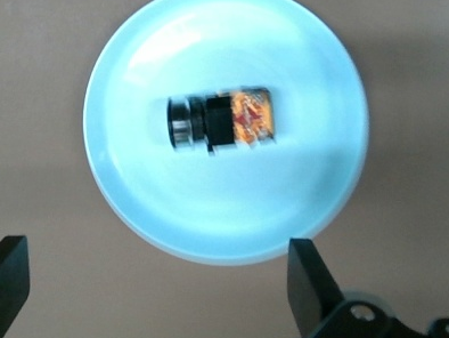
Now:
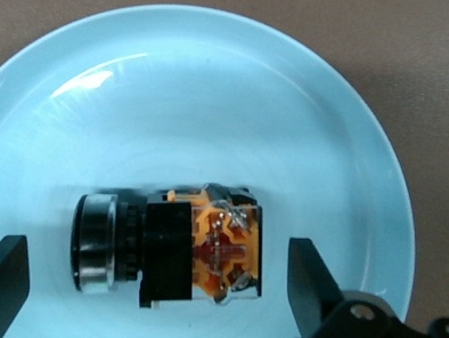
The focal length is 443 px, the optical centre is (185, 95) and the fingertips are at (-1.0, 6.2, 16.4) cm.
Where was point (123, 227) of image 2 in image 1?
[194, 112]
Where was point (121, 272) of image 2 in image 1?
[196, 136]
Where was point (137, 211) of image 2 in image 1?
[201, 103]
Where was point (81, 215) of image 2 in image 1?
[170, 108]
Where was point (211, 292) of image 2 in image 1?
[245, 139]
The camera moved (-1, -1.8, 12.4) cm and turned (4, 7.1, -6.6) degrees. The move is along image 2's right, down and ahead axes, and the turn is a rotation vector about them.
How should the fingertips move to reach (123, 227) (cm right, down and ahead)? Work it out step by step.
Same point in image 1: (194, 112)
Lens distortion: small
Corrected for the turn = (194, 112) rotated by (-4, -7.1, 6.6) degrees = (135, 141)
Disparity in y = 141 - 227 = -86 px
Pixels from centre = 141 - 95 = 46 px
Depth = (focal length × move down - pixels from centre × move ahead) / disparity = (443 × (-1.8) - 46 × 12.4) / (-86) = (-797.4 - 570.4) / (-86) = -1367.8 / (-86) = 15.9 cm
Right of the camera = (x - centre x) × depth / focal length = (123 - 185) × 15.9 / 443 = -2.2 cm
Down from the camera = (y - centre y) × depth / focal length = (227 - 95) × 15.9 / 443 = 4.7 cm
From the fingertips = (right, down, depth) - fingertips = (-2.2, 4.7, 15.9) - (-1.0, 6.2, 16.4) = (-1.2, -1.5, -0.5) cm
Between the fingers? maybe
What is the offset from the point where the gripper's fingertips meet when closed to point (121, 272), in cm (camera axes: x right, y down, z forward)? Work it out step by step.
Same point in image 1: (196, 136)
Lens distortion: small
Corrected for the turn = (196, 136) rotated by (-4, -7.1, 6.6) degrees = (134, 166)
Disparity in y = 166 - 272 = -106 px
Pixels from centre = 166 - 95 = 71 px
Depth = (focal length × move down - pixels from centre × move ahead) / disparity = (443 × (-1.8) - 71 × 12.4) / (-106) = (-797.4 - 880.4) / (-106) = -1677.8 / (-106) = 15.8 cm
Right of the camera = (x - centre x) × depth / focal length = (121 - 185) × 15.8 / 443 = -2.3 cm
Down from the camera = (y - centre y) × depth / focal length = (272 - 95) × 15.8 / 443 = 6.3 cm
From the fingertips = (right, down, depth) - fingertips = (-2.3, 6.3, 15.8) - (-1.0, 6.2, 16.4) = (-1.3, 0.1, -0.6) cm
Between the fingers? yes
